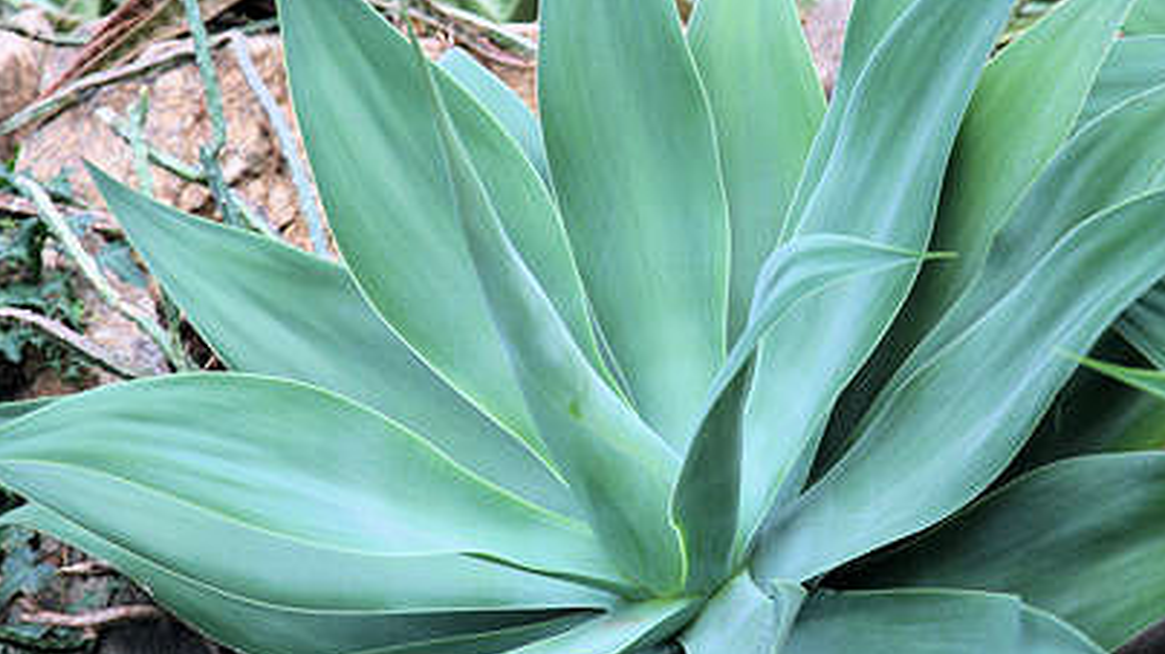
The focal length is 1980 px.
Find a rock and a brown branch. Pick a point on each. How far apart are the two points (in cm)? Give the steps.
Rock: at (180, 137), depth ≈ 191.6 cm
Brown branch: at (91, 617), depth ≈ 156.6 cm
Difference across the image ≈ 41.5 cm
Depth difference = 191.6 − 156.6 = 35.0 cm
Total distance = √(difference across the image² + depth difference²) = √(41.5² + 35.0²) = 54.3 cm
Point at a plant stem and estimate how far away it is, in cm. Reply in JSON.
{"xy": [284, 149], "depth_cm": 181.2}
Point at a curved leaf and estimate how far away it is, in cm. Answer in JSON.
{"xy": [886, 183], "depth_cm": 130.7}
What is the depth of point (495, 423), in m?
1.418
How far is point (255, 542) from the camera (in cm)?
131.3
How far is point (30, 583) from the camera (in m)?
1.588
